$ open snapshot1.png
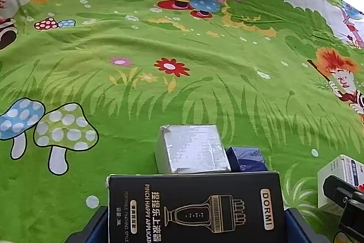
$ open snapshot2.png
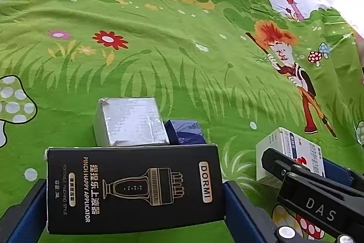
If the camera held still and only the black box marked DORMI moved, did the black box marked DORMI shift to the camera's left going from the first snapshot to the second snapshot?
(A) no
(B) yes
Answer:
B
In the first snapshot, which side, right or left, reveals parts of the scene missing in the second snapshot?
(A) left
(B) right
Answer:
A
